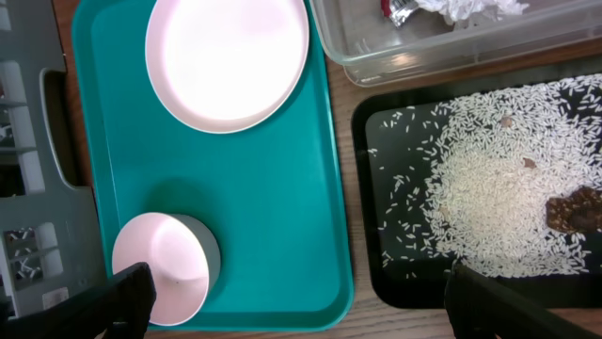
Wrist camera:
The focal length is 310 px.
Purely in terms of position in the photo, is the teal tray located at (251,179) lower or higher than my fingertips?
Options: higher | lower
higher
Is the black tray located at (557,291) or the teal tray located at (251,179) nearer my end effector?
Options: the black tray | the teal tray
the teal tray
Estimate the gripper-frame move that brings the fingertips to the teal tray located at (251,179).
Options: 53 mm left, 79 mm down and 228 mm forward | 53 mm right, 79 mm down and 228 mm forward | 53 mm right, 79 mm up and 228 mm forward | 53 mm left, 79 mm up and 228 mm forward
53 mm left, 79 mm down and 228 mm forward
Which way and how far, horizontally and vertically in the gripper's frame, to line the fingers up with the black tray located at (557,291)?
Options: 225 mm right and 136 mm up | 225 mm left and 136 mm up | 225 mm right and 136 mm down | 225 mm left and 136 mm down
225 mm right and 136 mm down
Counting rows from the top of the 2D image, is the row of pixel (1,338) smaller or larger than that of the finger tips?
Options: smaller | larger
larger
